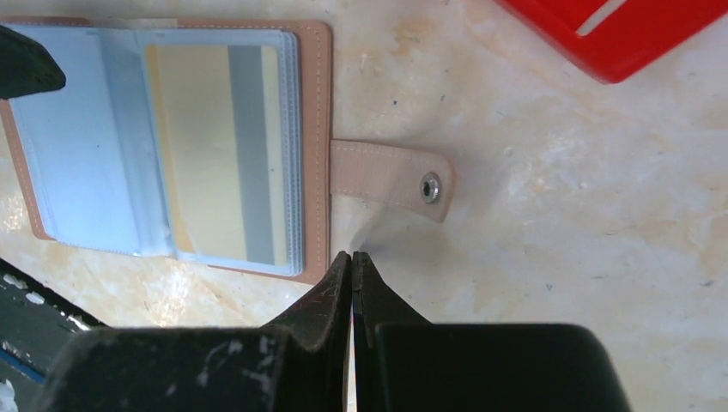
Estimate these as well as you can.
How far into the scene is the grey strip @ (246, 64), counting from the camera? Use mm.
Approximately 131mm.
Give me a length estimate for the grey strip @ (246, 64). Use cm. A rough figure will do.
Best guess, 8cm.
